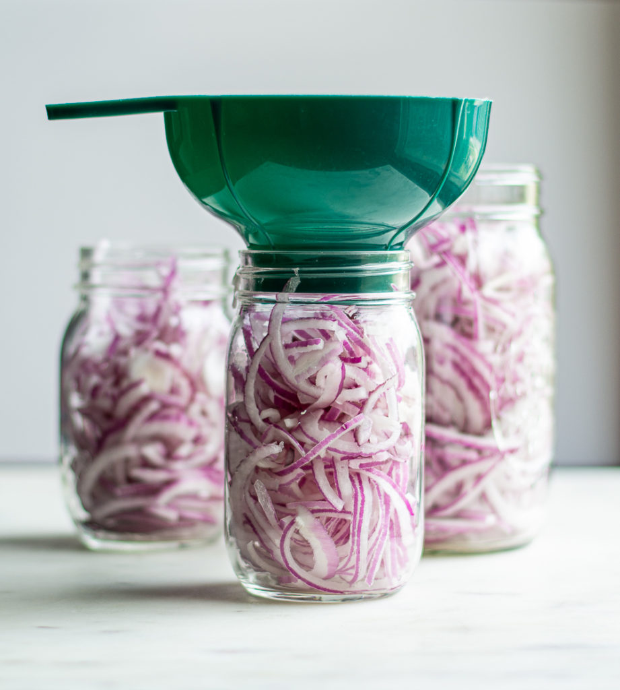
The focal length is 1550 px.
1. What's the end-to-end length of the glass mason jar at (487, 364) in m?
It's 0.174 m long.
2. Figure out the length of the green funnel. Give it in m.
Estimated 0.166 m.
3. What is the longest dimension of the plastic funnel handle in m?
Around 0.052 m, longest side.
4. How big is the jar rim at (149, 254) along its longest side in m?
It's about 0.072 m long.
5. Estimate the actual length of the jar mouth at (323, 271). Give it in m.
I'd put the jar mouth at (323, 271) at 0.069 m.
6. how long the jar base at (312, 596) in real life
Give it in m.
Estimated 0.061 m.
